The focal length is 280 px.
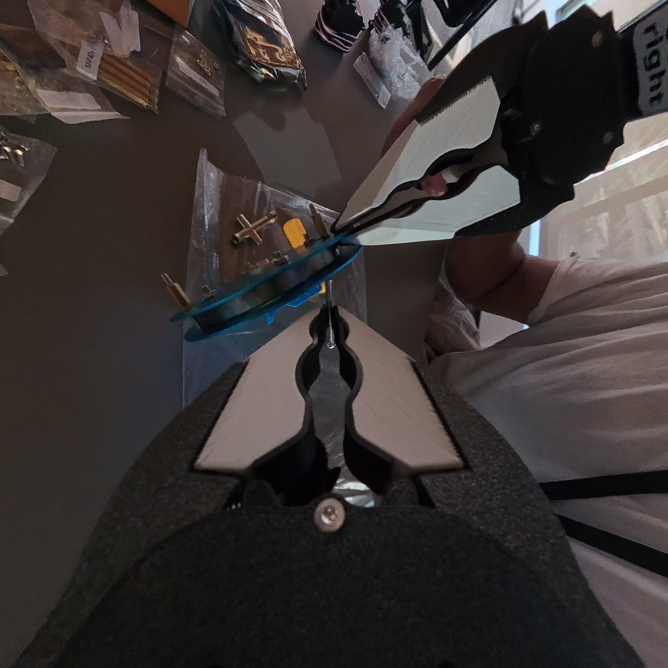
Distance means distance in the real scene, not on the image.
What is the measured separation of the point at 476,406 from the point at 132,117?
1.549 ft

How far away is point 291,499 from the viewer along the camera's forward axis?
0.221 metres

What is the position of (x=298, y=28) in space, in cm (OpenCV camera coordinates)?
(-3.9, -33.1, 30.4)

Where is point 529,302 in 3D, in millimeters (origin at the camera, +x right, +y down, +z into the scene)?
(275, -44, 395)

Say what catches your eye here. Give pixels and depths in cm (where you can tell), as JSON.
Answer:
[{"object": "blue disc assembly", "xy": [267, 289], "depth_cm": 13.0}, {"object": "thin silver screw", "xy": [329, 314]}]

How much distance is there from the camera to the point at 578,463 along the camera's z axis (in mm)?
289

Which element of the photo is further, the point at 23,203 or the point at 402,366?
the point at 23,203

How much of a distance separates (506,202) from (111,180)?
0.246 meters

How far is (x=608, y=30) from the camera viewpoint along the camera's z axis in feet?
0.438

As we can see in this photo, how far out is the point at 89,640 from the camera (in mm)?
38

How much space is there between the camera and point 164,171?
8.09 inches

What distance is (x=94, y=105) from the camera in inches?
7.19

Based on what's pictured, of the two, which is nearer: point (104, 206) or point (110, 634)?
point (110, 634)

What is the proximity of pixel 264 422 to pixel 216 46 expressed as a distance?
33.4 cm

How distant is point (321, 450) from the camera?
0.249 meters

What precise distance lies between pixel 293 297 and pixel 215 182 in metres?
0.163

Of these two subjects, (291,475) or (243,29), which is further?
(243,29)

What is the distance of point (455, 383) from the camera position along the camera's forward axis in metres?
0.449
